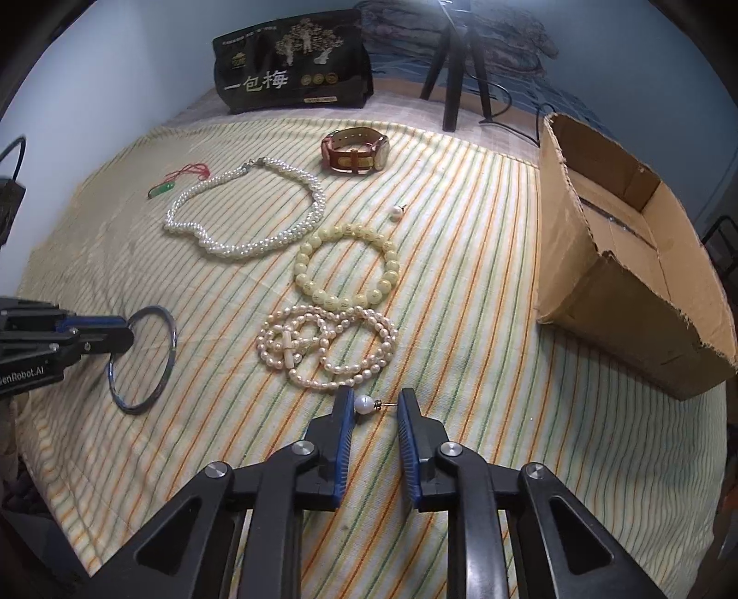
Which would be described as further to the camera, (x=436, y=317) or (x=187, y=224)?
(x=187, y=224)

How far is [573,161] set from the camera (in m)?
0.226

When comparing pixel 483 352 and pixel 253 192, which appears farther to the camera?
pixel 253 192

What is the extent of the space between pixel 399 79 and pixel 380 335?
1.738 feet

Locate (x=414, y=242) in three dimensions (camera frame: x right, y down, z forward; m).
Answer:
(0.027, -0.048, 0.168)

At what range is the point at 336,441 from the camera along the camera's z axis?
8.6cm

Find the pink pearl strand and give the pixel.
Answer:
(328, 346)

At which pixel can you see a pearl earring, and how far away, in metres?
(365,404), 0.118 metres

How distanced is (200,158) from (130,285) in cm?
18.0

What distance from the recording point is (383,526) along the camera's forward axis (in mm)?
96

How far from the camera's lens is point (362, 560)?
0.088 meters

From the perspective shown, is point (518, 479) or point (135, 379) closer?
point (518, 479)

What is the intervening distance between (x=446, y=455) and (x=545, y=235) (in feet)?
0.501

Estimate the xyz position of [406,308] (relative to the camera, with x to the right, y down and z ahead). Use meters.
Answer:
(0.018, -0.006, 0.146)

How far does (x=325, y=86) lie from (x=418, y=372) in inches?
14.78

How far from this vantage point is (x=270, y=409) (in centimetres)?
12.1

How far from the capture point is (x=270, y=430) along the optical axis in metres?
0.116

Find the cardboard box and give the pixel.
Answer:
(637, 295)

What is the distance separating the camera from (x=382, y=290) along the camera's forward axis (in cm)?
14.9

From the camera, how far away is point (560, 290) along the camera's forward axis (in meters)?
0.115
